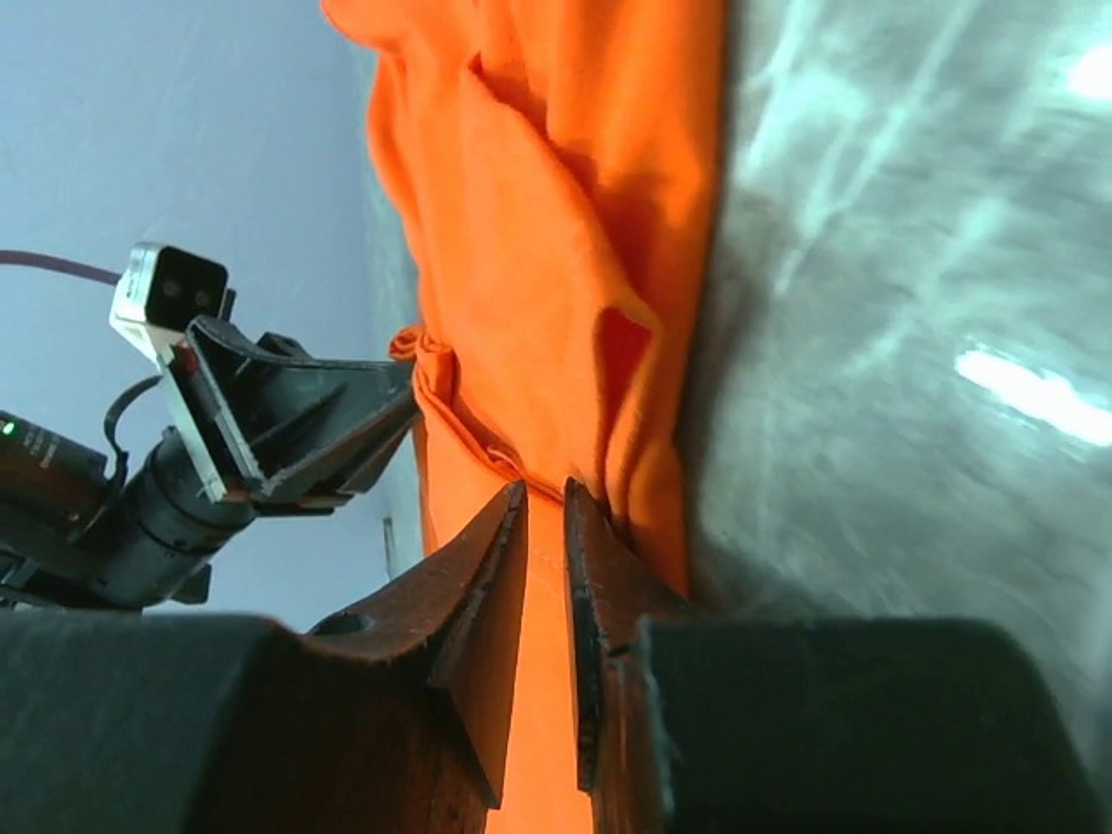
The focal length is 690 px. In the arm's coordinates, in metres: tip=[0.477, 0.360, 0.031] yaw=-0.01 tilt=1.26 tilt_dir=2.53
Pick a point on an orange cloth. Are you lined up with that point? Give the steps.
Orange cloth: at (556, 209)
Spot straight below the gripper: (552, 497)
Error right in the image ≈ 0.019 m
Error up in the image ≈ 0.060 m
Image right, in the arm's axes = (cos(yaw), sin(yaw)) = (cos(-0.01), sin(-0.01)) = (1.000, -0.010)
Image up, in the arm's axes = (-sin(yaw), cos(yaw)) = (0.010, 1.000)
Move = error right × image right + error up × image up = 0.019 × (1.000, -0.010) + 0.060 × (0.010, 1.000) = (0.020, 0.060) m
Goal = tip + move = (0.477, 0.360) + (0.020, 0.060) = (0.497, 0.420) m
Distance to move = √(0.020² + 0.060²) = 0.063 m
Lined up (within 0.02 m)? 0.063 ≥ 0.02, so no
